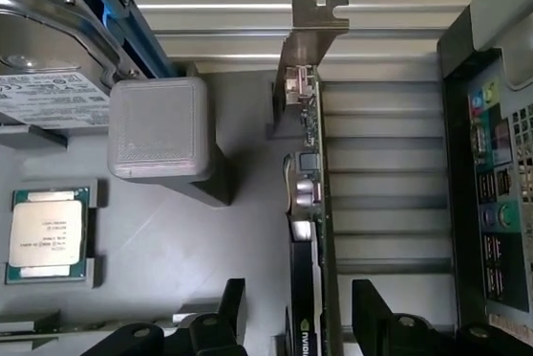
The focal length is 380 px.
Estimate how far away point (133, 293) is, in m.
0.228
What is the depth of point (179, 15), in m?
0.277
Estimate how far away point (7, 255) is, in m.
0.227
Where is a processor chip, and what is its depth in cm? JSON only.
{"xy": [46, 228], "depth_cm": 22.2}
